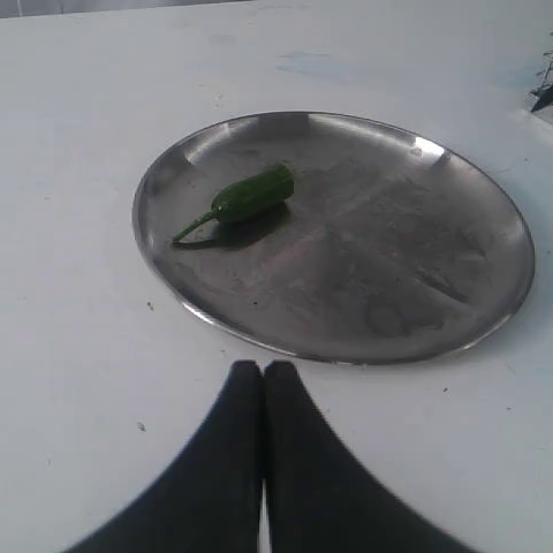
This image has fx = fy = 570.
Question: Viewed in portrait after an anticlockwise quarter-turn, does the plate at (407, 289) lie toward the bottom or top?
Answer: Top

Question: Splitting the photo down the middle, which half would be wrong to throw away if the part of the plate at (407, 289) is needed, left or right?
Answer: Right

